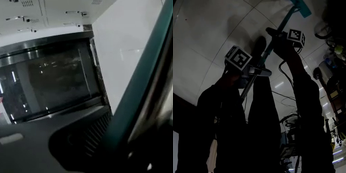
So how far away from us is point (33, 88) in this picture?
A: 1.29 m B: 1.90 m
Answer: A
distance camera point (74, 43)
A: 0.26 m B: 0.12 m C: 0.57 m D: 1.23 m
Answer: D
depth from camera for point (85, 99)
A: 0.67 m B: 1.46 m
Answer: B
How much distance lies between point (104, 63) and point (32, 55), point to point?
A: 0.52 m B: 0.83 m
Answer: B
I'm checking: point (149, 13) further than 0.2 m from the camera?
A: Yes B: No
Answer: A
